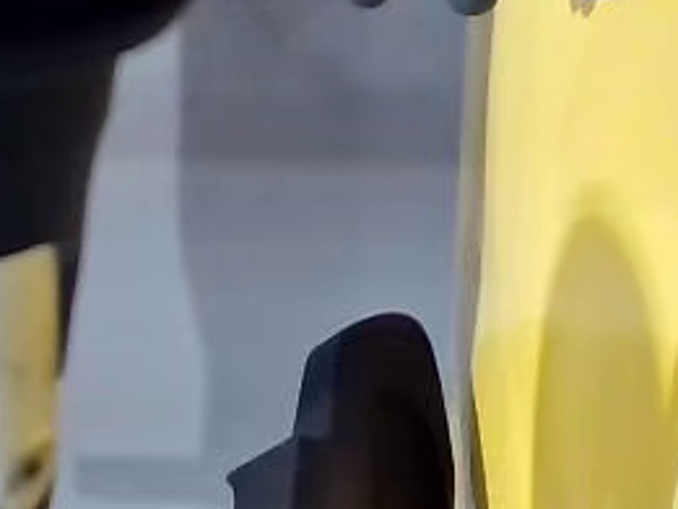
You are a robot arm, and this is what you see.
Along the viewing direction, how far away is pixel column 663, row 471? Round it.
That's 11 centimetres.
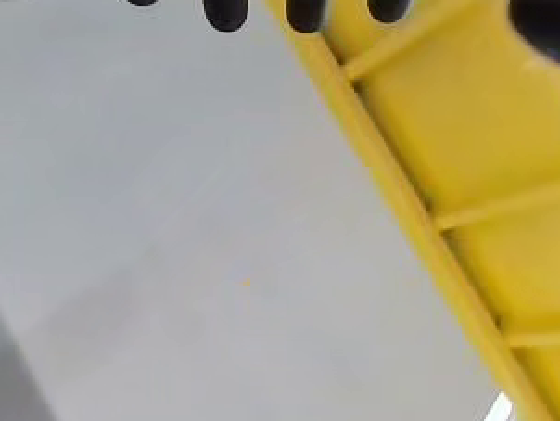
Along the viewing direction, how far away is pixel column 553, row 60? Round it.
That's 12 centimetres.
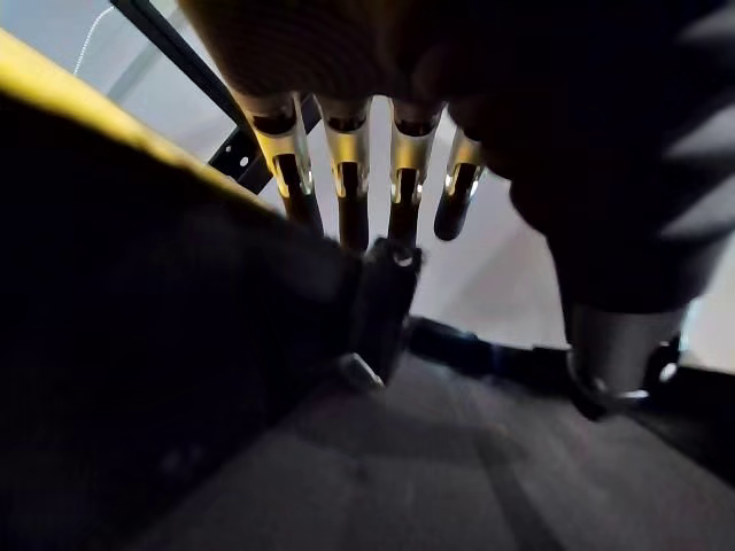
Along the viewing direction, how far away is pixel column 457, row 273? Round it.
That's 59 centimetres.
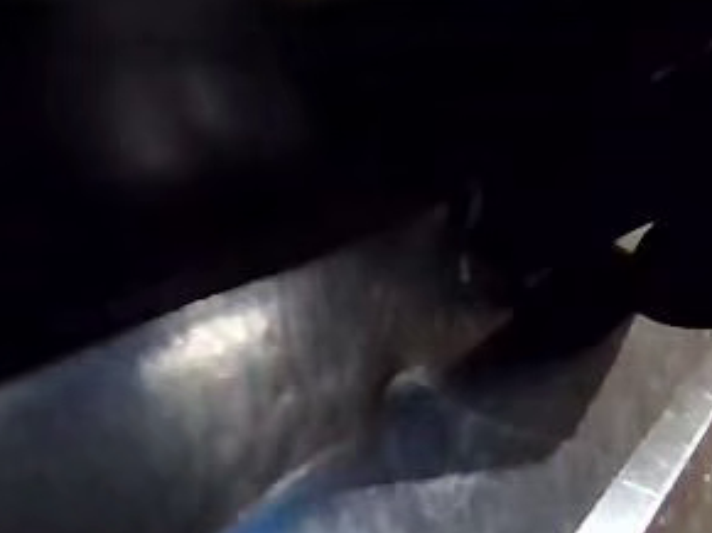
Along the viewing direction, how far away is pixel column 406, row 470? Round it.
That's 7 centimetres.
